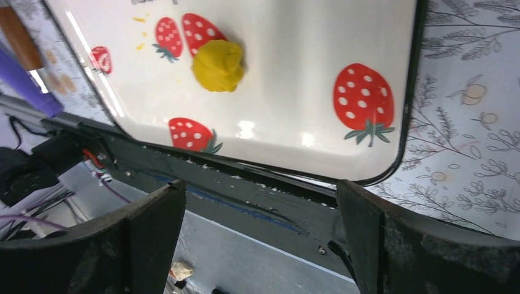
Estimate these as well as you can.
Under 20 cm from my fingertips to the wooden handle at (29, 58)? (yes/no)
No
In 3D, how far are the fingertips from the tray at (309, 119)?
About 3.7 in
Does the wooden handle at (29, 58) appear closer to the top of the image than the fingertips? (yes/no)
Yes
